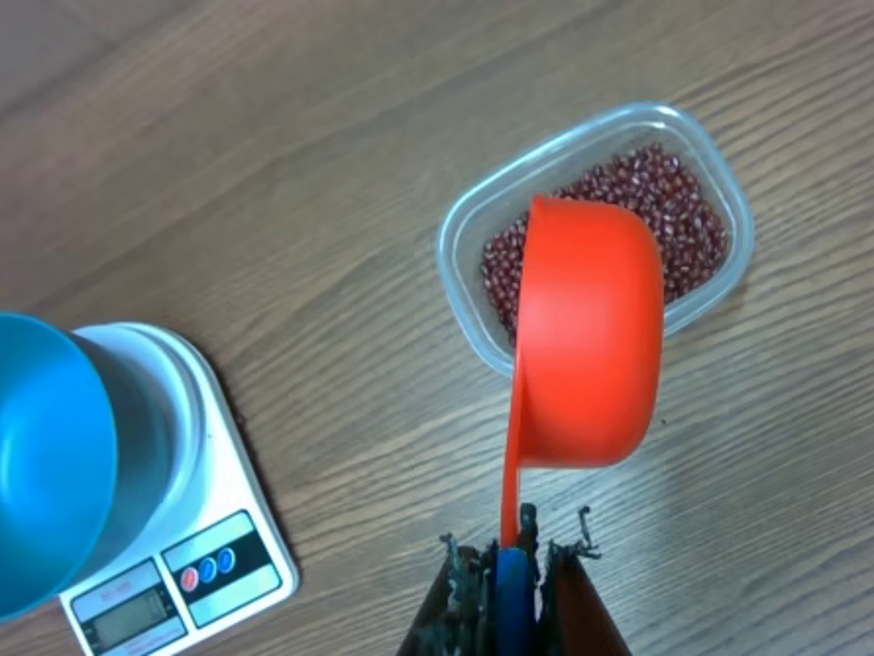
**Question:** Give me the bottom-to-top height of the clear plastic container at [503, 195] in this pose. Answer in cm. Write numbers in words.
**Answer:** Seven centimetres

